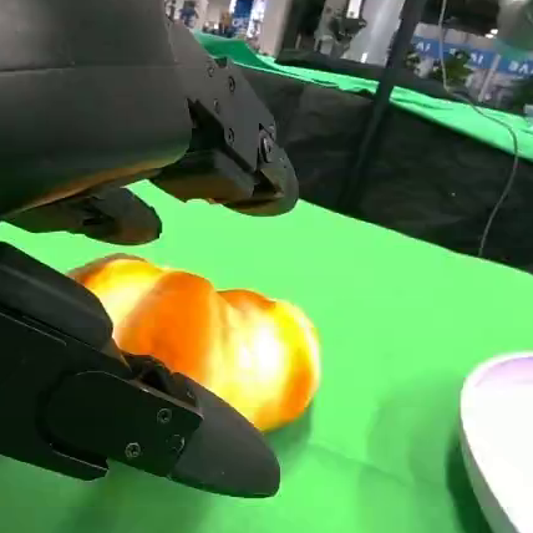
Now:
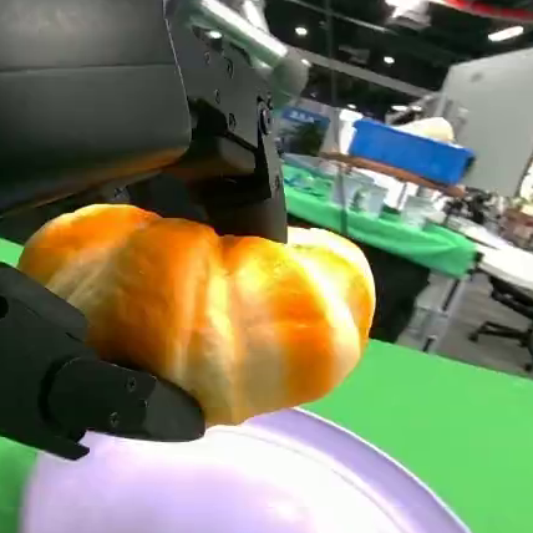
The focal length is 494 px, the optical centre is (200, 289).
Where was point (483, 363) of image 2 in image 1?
out of view
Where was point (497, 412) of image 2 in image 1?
out of view
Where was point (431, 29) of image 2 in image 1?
out of view
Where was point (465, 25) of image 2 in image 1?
out of view
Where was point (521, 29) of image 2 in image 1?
out of view
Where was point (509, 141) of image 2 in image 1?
out of view
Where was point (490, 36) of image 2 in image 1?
out of view
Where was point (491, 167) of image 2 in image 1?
out of view
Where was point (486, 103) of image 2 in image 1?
out of view
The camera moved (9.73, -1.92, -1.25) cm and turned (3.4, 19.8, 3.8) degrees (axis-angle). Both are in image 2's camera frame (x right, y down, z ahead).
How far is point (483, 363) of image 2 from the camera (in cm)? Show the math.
Match in image 1: out of view, so can't triangulate
Depth ≈ 274.3 cm
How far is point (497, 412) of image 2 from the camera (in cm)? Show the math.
Match in image 1: out of view, so can't triangulate
Depth ≈ 43.6 cm
